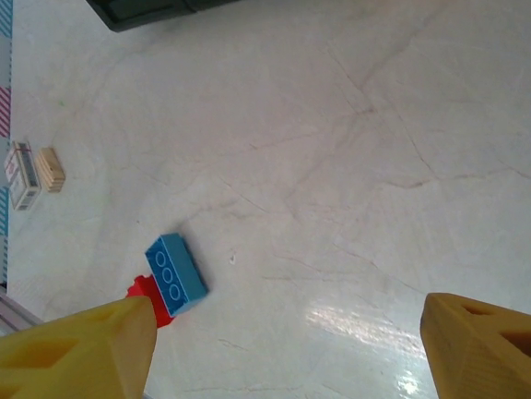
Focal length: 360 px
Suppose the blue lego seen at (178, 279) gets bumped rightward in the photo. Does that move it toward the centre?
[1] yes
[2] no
1

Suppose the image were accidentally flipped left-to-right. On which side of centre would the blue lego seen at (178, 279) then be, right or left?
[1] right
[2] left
1

